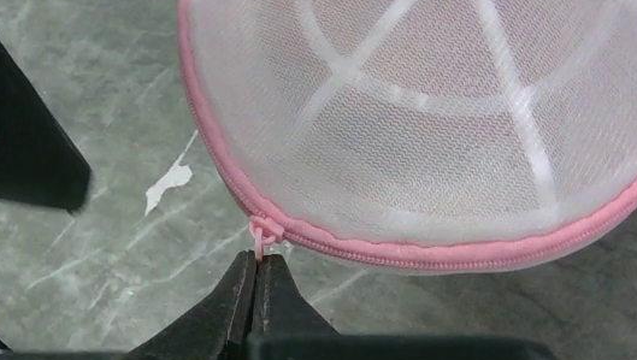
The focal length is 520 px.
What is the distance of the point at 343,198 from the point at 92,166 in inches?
7.89

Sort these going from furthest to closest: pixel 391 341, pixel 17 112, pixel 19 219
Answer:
pixel 19 219, pixel 17 112, pixel 391 341

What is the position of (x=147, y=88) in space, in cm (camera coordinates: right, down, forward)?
(-9.6, -5.1, 28.9)

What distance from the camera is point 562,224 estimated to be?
13.1 centimetres

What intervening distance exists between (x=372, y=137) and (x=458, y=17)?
0.125 feet

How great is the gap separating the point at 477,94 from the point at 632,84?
40 millimetres

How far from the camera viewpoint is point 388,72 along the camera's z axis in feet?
0.456

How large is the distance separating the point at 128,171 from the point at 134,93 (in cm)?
4.6

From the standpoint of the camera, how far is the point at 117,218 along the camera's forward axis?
0.897 feet

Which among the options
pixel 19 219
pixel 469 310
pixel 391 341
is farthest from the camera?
pixel 19 219

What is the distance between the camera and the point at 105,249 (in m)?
0.270

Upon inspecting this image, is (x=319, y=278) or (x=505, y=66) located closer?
(x=505, y=66)

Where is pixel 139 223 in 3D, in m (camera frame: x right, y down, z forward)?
(-0.095, 0.023, 0.270)

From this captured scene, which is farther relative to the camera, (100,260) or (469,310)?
(100,260)

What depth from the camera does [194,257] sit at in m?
0.259

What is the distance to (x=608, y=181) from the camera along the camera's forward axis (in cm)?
13.4

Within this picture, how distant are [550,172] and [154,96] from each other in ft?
0.718

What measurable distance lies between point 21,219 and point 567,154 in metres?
0.279

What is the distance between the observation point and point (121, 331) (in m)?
0.257

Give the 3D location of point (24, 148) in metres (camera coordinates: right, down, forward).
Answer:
(-0.074, -0.008, 0.127)

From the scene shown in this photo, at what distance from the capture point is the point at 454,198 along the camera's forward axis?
0.132 m

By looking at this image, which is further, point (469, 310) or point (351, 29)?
point (469, 310)

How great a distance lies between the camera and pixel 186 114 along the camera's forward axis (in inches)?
11.03
